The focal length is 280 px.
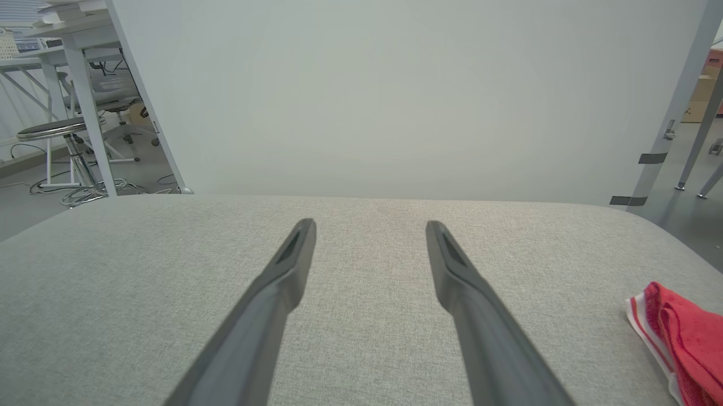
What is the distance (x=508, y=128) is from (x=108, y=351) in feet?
2.224

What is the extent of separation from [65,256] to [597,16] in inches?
35.42

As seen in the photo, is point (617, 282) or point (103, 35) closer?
point (617, 282)

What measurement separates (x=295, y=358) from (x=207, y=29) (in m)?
0.723

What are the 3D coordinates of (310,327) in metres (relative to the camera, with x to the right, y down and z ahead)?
(-0.044, 0.113, 0.245)

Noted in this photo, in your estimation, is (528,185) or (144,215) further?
(528,185)

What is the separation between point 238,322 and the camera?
67 millimetres

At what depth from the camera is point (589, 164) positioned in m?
0.549

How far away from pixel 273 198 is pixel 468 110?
424 mm

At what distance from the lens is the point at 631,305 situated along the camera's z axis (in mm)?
229

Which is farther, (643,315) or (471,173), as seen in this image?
(471,173)

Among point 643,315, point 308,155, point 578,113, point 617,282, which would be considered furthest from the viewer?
point 308,155

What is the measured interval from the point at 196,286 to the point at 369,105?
0.480m

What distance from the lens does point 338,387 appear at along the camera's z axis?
0.666ft

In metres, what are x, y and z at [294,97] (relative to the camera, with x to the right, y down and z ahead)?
(-0.155, -0.244, 0.650)

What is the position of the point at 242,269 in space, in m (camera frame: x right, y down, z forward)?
(-0.136, 0.080, 0.319)

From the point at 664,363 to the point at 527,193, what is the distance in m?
0.463

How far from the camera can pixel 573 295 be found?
10.29 inches

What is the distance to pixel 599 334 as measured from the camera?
0.732 feet

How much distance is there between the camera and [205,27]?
62.3cm

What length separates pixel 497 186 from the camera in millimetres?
621

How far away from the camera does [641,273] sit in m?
0.283

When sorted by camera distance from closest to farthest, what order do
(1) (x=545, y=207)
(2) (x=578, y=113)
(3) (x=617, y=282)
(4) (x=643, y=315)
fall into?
(4) (x=643, y=315) → (3) (x=617, y=282) → (1) (x=545, y=207) → (2) (x=578, y=113)
